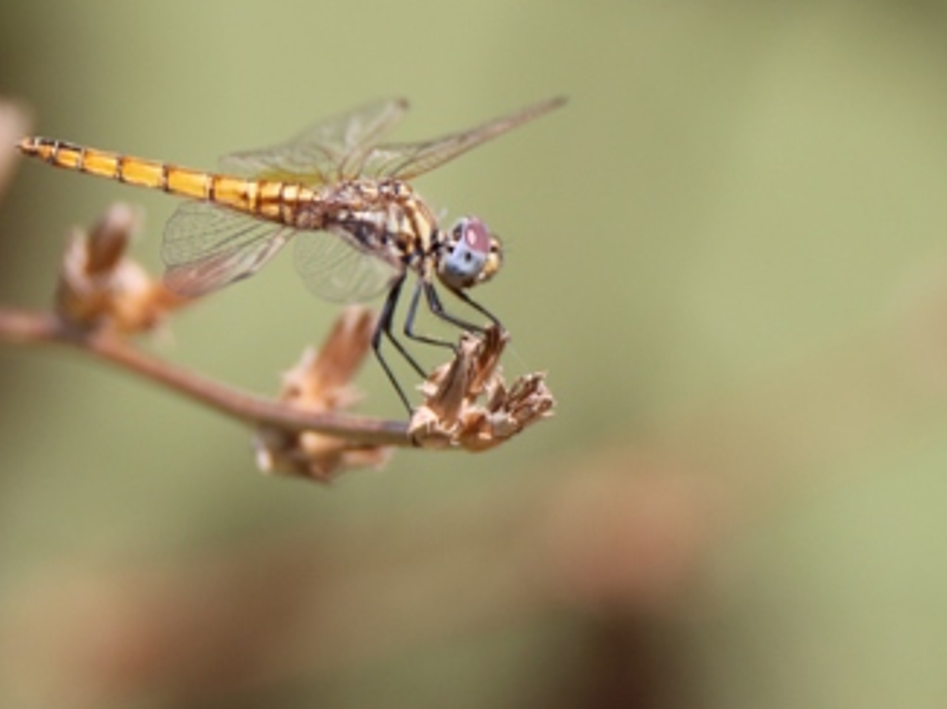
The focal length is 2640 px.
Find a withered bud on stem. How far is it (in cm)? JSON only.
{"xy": [329, 399], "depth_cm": 17.0}
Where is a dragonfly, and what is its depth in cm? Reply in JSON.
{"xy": [323, 216], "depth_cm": 19.1}
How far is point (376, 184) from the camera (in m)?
0.19
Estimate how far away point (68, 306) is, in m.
0.18
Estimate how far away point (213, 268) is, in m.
0.18
